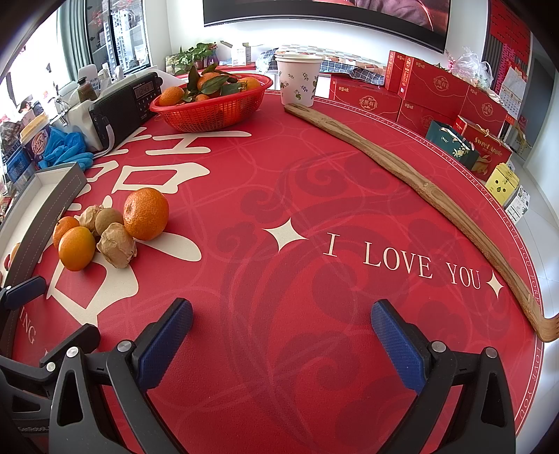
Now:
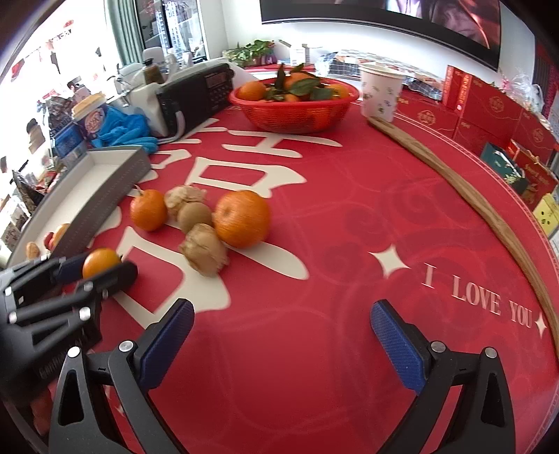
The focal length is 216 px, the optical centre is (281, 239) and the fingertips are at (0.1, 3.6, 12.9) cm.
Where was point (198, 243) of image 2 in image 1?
[108, 239]
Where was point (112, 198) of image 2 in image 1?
[54, 214]
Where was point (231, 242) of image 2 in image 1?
[136, 235]
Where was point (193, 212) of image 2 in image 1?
[104, 215]
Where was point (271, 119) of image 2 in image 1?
[185, 120]
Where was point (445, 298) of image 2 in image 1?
[354, 266]
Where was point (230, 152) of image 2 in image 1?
[150, 157]
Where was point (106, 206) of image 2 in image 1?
[49, 222]
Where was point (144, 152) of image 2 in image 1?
[80, 167]
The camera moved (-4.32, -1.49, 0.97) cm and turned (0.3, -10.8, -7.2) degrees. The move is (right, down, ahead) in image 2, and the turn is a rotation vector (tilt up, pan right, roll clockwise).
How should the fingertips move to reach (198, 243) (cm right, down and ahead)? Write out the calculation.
In image 1: (108, 239)
Lens distortion: too large to triangulate
Depth by eye: about 12.0 cm
Right of the camera: about -4.9 cm
Down from the camera: about 0.3 cm
From the fingertips = (right, down, depth) - fingertips = (-4.9, 0.3, 12.0) - (0.1, 3.6, 12.9) = (-5.0, -3.3, -0.9) cm
Between the fingers? no
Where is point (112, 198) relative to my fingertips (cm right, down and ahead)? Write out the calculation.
In image 1: (54, 214)
Lens distortion: too large to triangulate
Depth by eye: about 18.3 cm
Right of the camera: about -18.8 cm
Down from the camera: about -4.5 cm
From the fingertips = (right, down, depth) - fingertips = (-18.8, -4.5, 18.3) - (0.1, 3.6, 12.9) = (-18.9, -8.1, 5.4) cm
Between the fingers? no
